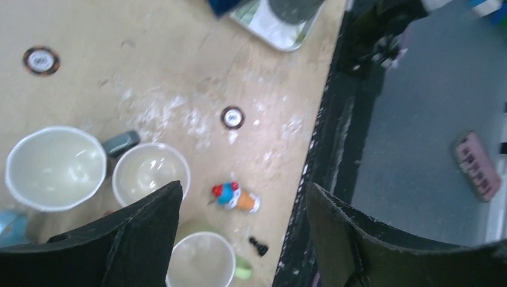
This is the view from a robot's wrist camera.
[request] If every pixel's x were replaced by width minus x, which side would the light blue mug at 13,218 land on, right or left?
[reply] right
[request] Does nudging the light blue mug at 13,218 toward the right edge of the picture mean closing in on the green mug at 206,264 sideways?
[reply] yes
[request] Trimming the image from the top edge downward, which of the green mug at 206,264 or the light blue mug at 13,218 stays visible longer?
[reply] the green mug
[request] In a re-render with exponential distance fog, which would show stronger contrast, the light blue mug at 13,218 or the green mug at 206,264?
[reply] the light blue mug
